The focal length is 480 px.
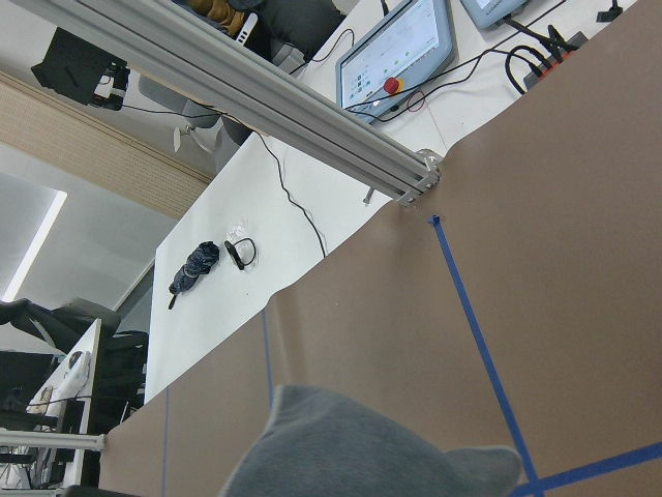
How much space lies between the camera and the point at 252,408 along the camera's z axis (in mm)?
835

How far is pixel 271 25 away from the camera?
1.385m

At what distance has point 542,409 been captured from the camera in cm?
46.1

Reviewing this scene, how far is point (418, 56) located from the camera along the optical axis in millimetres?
884

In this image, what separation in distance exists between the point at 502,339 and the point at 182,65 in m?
0.428

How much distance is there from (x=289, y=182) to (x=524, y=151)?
70.5 centimetres

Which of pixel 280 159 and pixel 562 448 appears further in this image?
pixel 280 159

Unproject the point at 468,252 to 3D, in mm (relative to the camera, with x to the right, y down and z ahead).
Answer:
(165, 6, 580)

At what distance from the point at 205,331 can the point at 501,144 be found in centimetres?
95.1

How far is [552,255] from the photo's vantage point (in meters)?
0.498

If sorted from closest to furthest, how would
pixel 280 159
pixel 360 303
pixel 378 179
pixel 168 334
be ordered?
1. pixel 378 179
2. pixel 360 303
3. pixel 280 159
4. pixel 168 334

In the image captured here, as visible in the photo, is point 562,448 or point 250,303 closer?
point 562,448

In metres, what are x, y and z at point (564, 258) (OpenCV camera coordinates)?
(0.236, 0.012, 0.487)

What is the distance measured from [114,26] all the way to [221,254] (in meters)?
0.956

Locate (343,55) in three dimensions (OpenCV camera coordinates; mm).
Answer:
(27, -440, 1099)

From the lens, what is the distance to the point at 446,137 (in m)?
0.813

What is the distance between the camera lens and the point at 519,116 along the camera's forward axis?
579mm

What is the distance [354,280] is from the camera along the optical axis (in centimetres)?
72.7

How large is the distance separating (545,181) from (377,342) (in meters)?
0.295

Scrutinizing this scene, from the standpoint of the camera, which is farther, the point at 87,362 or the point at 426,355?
the point at 87,362

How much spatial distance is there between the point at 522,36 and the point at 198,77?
0.536 m

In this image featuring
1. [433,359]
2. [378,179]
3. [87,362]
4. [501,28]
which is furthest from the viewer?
[87,362]

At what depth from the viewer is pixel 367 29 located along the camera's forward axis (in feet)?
3.675
